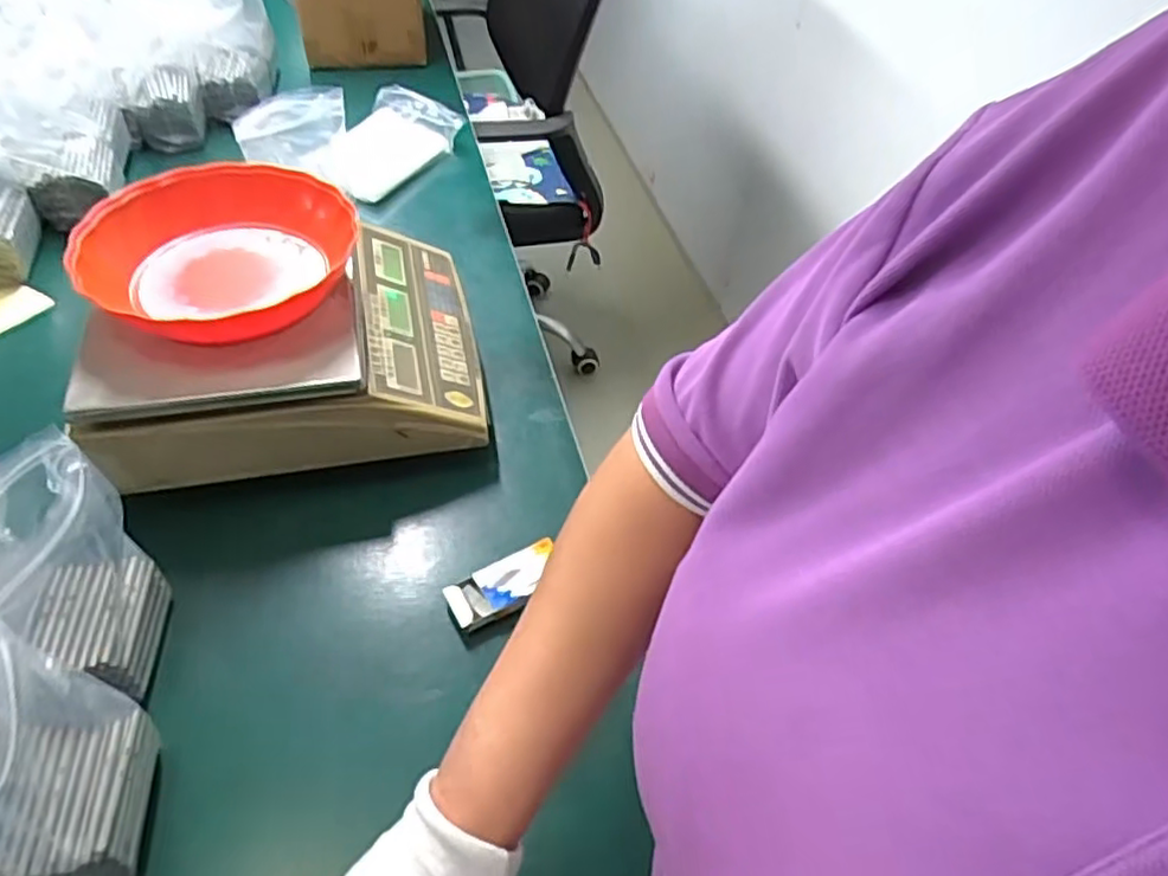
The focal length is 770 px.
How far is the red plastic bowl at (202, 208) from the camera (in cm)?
61.8
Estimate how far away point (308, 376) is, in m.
0.639
